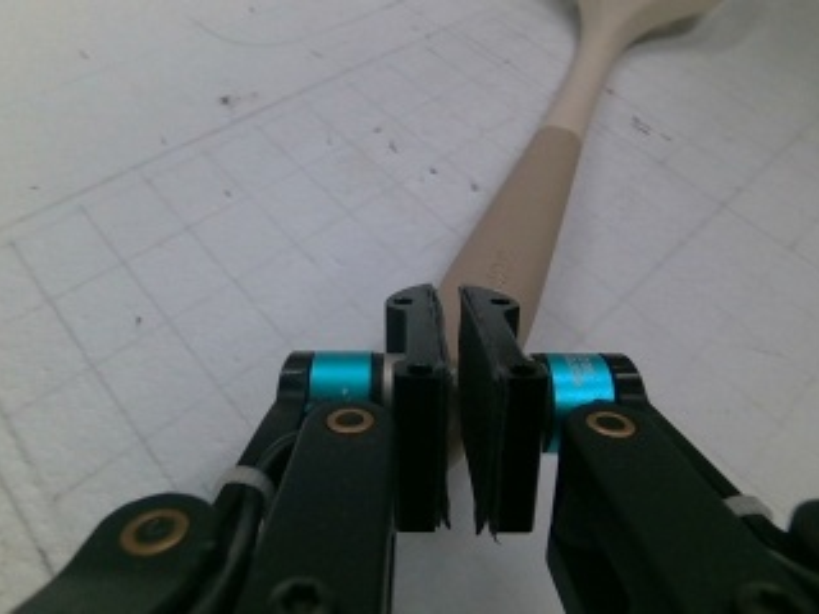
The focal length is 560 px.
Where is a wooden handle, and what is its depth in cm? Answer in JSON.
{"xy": [505, 257], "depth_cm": 14.7}
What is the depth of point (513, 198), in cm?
16.7
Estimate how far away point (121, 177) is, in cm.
16.5
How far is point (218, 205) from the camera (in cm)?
16.2
